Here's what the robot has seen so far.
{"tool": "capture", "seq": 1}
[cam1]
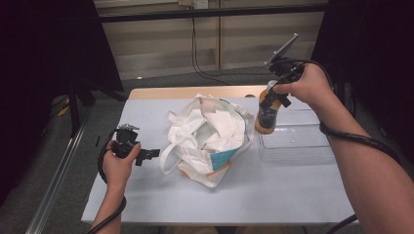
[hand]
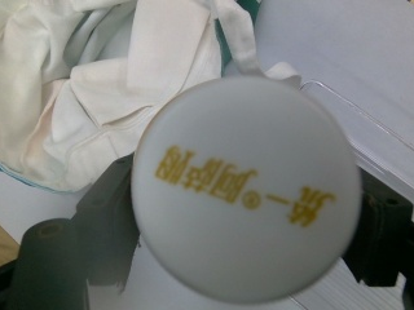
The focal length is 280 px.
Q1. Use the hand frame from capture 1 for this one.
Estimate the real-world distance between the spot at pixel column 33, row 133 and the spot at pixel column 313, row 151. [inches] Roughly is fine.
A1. 11

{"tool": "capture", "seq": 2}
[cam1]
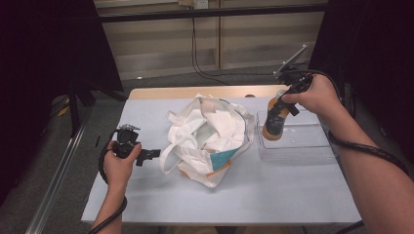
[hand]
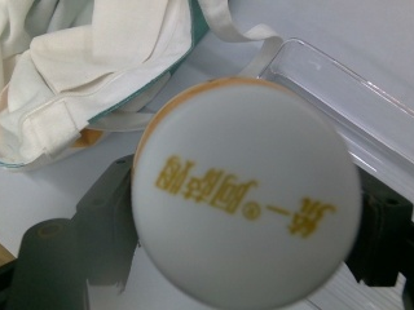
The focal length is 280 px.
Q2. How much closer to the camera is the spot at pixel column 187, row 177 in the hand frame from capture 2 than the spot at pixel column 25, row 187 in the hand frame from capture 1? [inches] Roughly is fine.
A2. 11

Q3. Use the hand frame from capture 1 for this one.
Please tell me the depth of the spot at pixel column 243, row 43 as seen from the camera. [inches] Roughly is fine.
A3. 8

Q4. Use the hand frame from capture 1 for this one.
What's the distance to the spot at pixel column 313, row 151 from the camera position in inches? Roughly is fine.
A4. 3

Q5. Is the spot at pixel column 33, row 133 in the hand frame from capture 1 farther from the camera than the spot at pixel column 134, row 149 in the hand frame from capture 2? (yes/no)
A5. No.

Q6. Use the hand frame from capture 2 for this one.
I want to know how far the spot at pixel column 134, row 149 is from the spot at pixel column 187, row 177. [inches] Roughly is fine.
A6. 10

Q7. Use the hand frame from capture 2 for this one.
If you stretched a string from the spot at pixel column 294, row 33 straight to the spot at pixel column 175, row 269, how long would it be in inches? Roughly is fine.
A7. 11

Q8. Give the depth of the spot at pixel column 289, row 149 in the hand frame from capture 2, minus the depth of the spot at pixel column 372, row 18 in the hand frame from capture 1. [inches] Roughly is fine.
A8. -9

